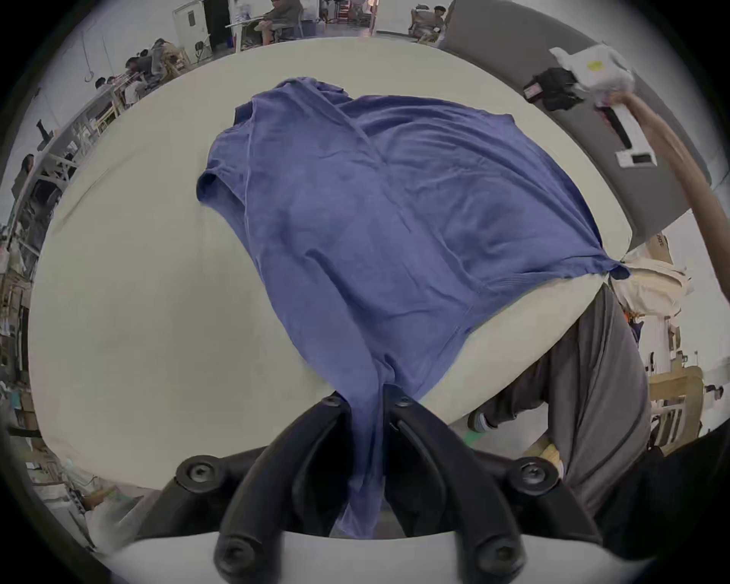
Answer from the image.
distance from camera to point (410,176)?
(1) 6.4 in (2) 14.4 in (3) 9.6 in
(1) 6.4 in
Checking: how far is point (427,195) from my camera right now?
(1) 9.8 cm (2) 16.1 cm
(2) 16.1 cm
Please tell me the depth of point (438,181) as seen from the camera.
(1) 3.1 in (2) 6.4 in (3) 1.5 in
(2) 6.4 in
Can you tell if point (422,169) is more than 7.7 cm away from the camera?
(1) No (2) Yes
(2) Yes
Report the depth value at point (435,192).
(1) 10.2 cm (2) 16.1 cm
(2) 16.1 cm
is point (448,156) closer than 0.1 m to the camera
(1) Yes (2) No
(2) No
